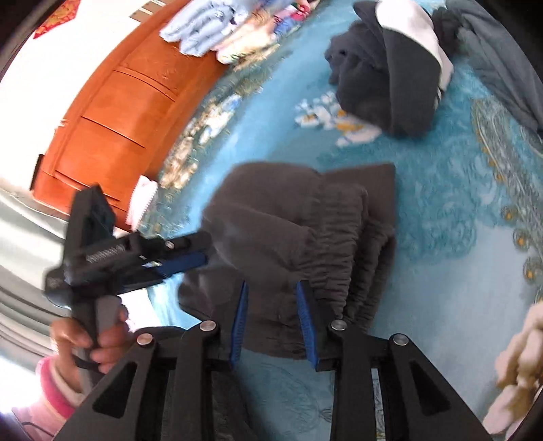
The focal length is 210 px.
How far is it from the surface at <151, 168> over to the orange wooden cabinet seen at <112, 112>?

I get 34.7 centimeters.

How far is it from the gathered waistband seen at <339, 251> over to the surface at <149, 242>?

I get 14.1 centimeters.

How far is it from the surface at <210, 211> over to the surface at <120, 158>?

I get 82.2 centimeters.

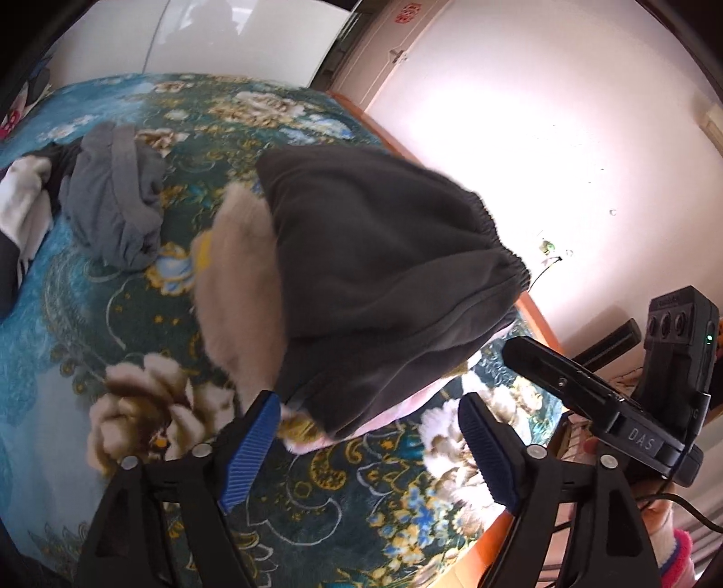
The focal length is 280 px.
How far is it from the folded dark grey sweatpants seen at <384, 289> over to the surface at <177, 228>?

I get 34.3 centimeters.

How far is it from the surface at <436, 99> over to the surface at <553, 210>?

I get 133.9 centimeters.

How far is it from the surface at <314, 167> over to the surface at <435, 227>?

I get 9.6 centimeters.

